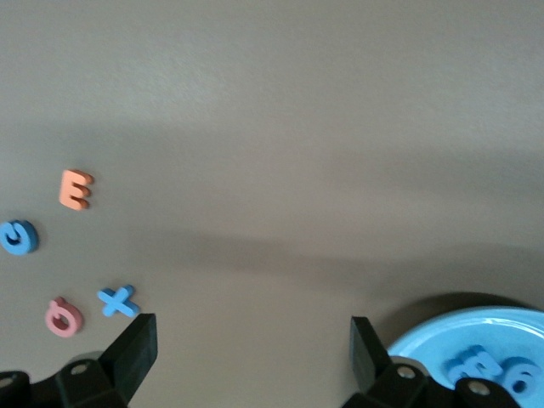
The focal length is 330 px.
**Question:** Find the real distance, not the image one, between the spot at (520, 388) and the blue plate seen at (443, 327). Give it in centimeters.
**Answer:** That's roughly 8 cm.

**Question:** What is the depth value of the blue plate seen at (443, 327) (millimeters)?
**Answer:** Roughly 251 mm.

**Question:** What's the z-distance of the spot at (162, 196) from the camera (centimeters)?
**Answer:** I'd estimate 27 cm.

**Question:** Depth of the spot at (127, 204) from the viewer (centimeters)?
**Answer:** That's 28 cm.

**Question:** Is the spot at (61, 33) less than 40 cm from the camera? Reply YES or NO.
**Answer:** YES.

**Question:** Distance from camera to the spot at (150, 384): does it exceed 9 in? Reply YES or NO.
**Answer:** YES.

